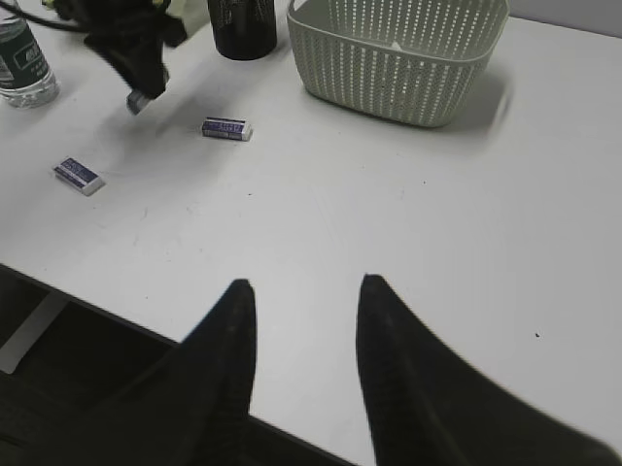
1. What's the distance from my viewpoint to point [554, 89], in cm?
53.5 cm
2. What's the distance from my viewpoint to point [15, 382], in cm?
105.1 cm
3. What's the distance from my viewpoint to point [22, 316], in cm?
114.0 cm
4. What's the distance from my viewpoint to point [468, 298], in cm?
37.2 cm
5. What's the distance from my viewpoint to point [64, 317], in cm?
114.6 cm
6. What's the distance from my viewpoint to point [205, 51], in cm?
58.8 cm
